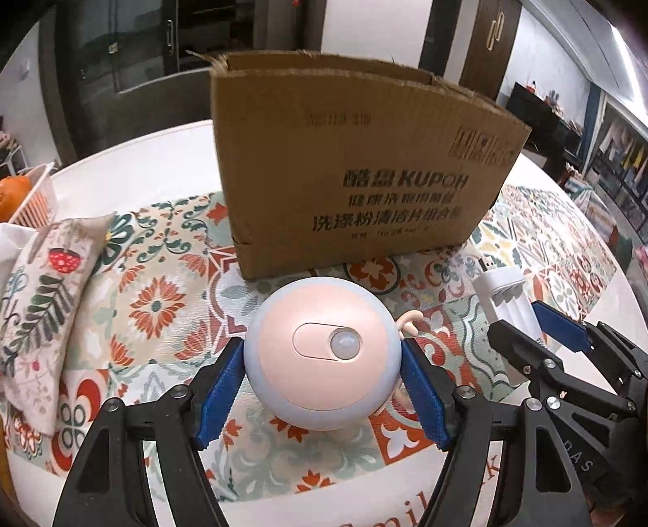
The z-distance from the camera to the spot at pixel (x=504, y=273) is 14 cm.
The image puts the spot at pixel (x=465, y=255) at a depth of 24 cm.
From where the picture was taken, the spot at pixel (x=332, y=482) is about 11 cm away.
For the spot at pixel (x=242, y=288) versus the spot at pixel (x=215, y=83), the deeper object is the spot at pixel (x=242, y=288).
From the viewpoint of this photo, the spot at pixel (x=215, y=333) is 16 cm away.
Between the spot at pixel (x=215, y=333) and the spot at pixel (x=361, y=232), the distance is 13 cm.
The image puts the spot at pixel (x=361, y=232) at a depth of 18 cm.
